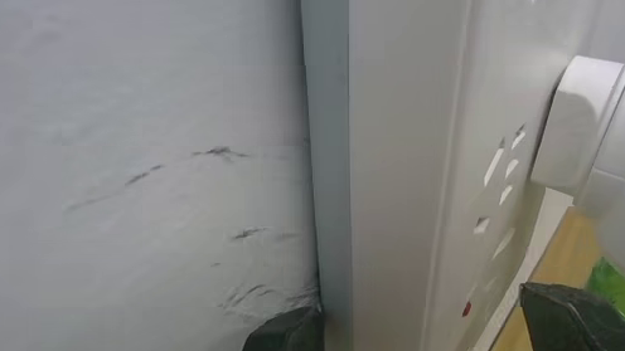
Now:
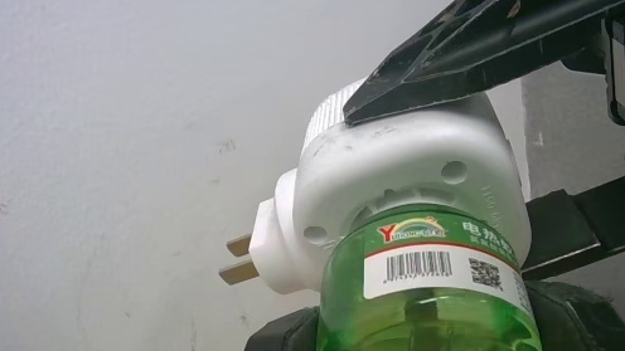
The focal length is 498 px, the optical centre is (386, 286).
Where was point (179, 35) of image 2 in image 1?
out of view
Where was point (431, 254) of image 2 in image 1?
out of view
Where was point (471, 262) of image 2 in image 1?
out of view
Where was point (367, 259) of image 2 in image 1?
out of view
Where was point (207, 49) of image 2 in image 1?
out of view
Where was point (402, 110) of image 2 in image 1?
out of view
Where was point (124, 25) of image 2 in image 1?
out of view
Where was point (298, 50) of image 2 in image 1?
out of view
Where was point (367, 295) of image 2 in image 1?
out of view
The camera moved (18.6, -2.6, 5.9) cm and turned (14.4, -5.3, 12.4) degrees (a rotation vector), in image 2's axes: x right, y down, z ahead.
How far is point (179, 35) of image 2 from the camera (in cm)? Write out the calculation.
In image 1: out of view, so can't triangulate
Depth ≈ 23.9 cm
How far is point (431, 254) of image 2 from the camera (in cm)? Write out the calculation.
In image 1: out of view, so can't triangulate
Depth ≈ 8.6 cm
